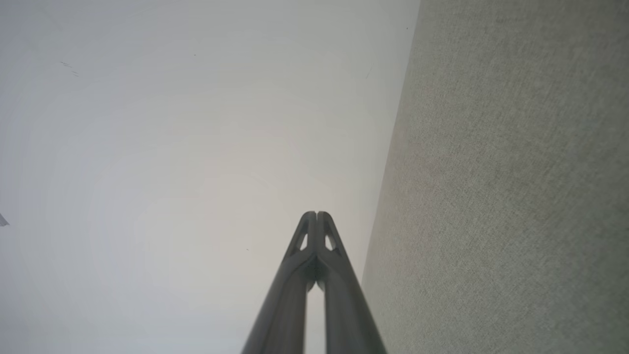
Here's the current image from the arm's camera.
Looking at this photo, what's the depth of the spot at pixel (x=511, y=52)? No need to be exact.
About 15 cm.
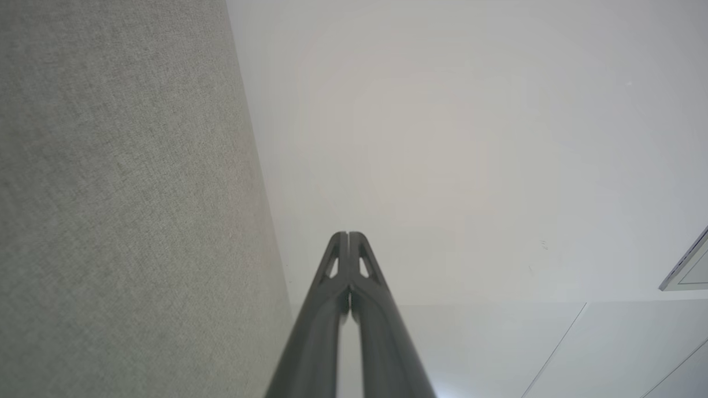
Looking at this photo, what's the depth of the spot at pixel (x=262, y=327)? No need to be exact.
About 38 cm.
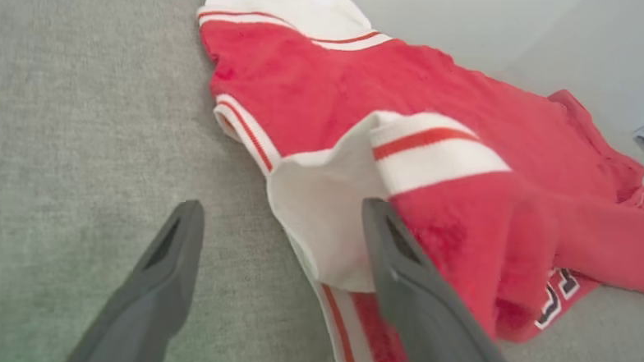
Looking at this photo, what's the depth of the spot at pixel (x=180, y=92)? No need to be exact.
About 20 cm.
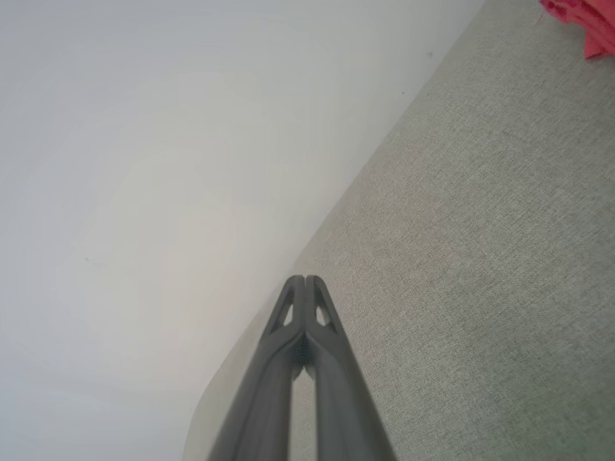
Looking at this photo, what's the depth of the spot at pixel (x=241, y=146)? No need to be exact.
About 55 cm.
